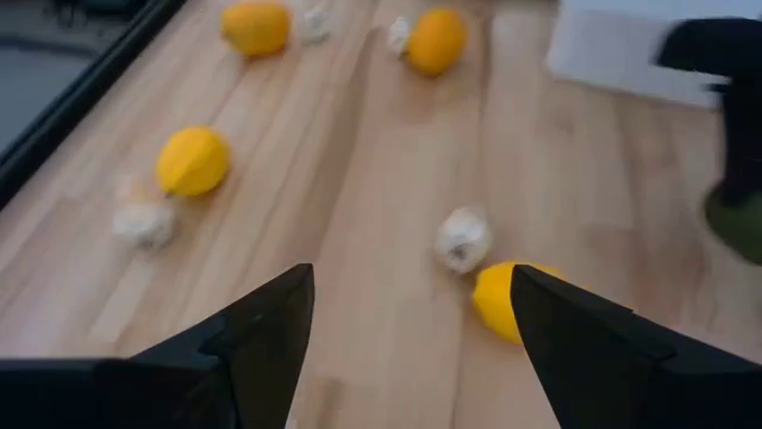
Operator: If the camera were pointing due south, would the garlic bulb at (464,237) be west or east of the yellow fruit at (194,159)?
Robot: west
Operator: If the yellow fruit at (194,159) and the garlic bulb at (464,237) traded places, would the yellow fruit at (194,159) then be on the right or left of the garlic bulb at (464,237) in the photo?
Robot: right
